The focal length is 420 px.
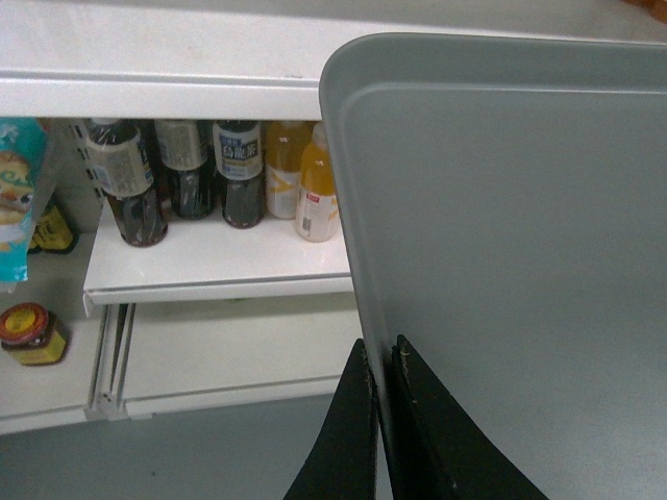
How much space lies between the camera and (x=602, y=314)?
0.117 m

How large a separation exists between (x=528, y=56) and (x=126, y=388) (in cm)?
80.7

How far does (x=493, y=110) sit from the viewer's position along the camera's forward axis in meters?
0.157

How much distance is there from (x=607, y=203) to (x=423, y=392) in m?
0.108

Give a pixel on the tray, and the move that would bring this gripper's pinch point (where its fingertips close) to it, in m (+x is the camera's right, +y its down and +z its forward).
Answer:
[512,260], offset (0.042, -0.022, 0.023)

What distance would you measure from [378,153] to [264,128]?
468 mm

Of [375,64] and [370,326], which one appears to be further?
[375,64]

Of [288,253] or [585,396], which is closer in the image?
[585,396]

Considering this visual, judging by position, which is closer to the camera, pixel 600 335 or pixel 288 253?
pixel 600 335

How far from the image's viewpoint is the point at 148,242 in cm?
61.3

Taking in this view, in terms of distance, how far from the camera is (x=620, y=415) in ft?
0.337

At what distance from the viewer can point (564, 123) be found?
161 millimetres

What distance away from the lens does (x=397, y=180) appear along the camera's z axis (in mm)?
133

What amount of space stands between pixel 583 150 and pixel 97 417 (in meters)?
0.878

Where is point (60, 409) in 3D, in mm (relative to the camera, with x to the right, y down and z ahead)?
(-473, 261, 710)

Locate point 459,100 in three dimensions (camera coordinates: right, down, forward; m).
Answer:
(0.044, -0.059, 0.156)

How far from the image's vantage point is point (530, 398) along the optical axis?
0.334 feet

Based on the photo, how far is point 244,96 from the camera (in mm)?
374
